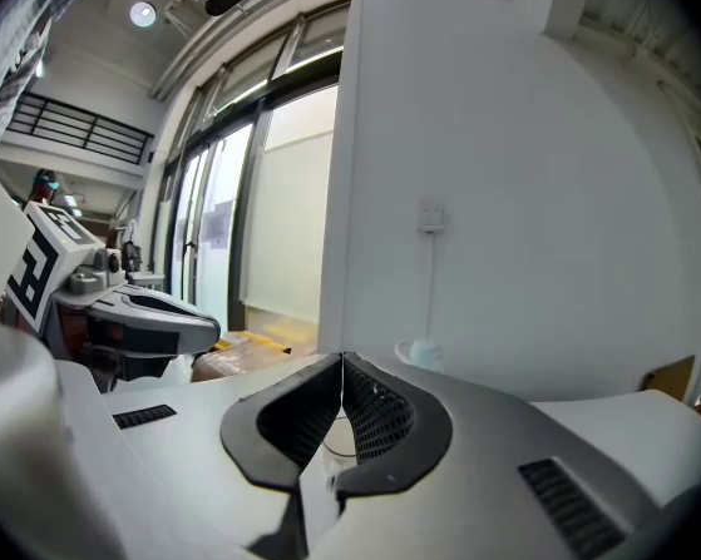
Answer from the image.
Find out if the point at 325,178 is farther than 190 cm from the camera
No
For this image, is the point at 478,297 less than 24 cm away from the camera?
No
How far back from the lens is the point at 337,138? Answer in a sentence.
The point at 337,138 has a depth from the camera of 63.7 cm.
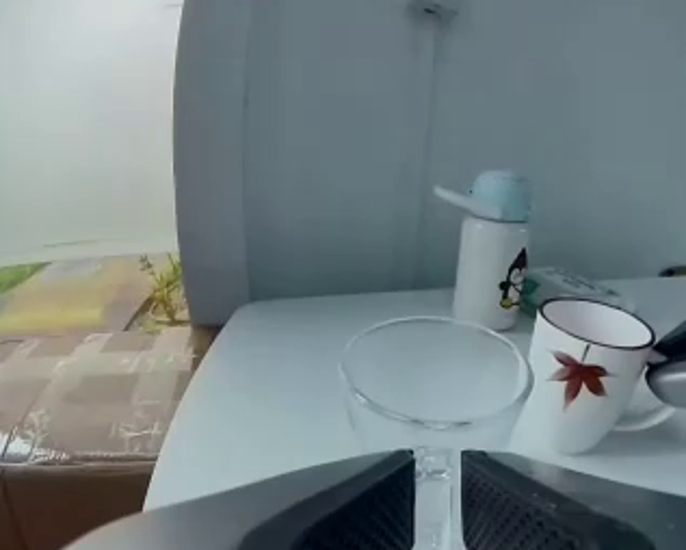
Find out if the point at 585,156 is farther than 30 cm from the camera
Yes
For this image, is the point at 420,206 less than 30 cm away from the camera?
No
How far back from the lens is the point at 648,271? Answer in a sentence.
The point at 648,271 has a depth from the camera of 77.6 cm.
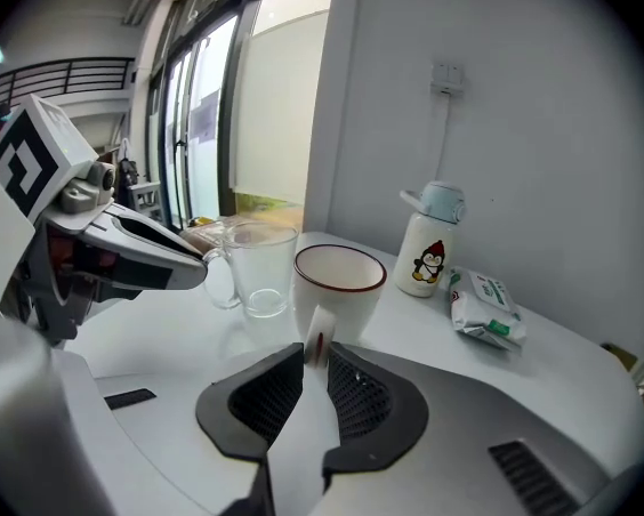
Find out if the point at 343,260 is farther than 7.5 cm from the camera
Yes
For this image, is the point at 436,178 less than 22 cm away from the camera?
No
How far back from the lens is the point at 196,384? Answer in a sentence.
The point at 196,384 has a depth from the camera of 11.4 cm.
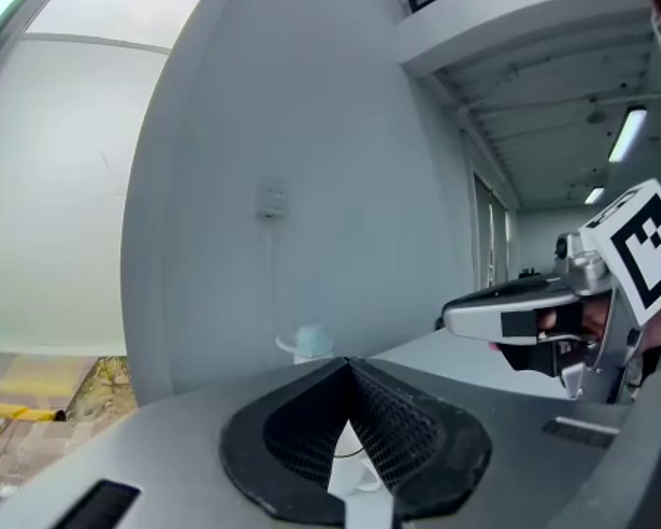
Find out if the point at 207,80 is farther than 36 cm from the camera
Yes
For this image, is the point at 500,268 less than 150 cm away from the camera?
No
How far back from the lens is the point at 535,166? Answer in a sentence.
The point at 535,166 has a depth from the camera of 251.0 cm.
